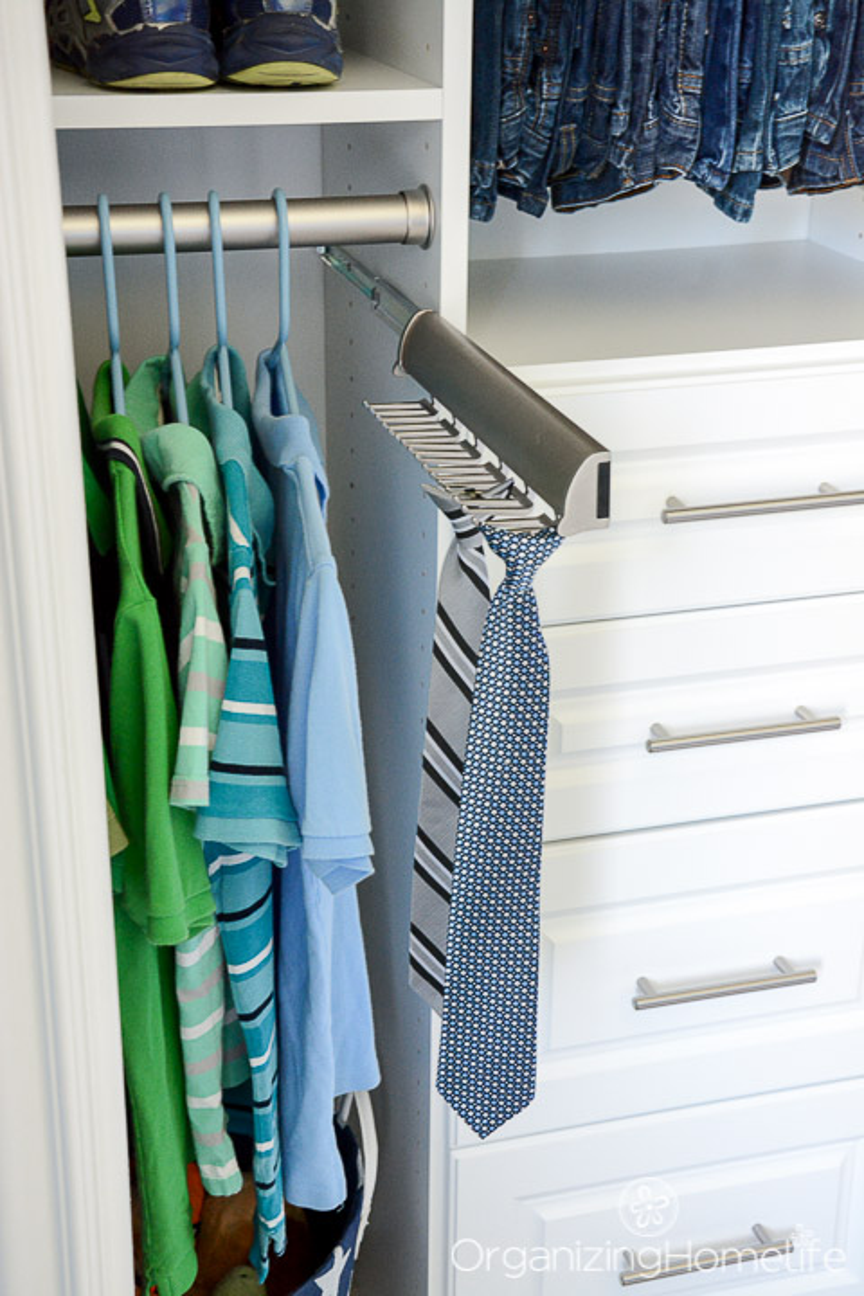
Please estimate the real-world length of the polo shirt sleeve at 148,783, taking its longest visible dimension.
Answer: 0.22 m
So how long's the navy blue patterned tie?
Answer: 0.40 m
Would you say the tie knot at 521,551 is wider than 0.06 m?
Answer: no
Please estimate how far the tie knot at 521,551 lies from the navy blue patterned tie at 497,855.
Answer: 0.25 m
